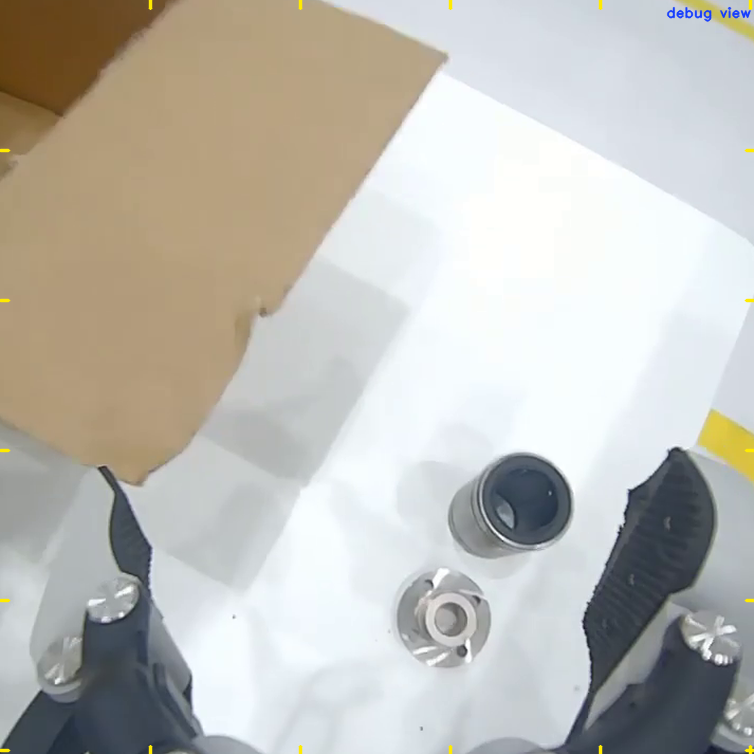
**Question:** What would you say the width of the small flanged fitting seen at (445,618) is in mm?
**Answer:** 58 millimetres

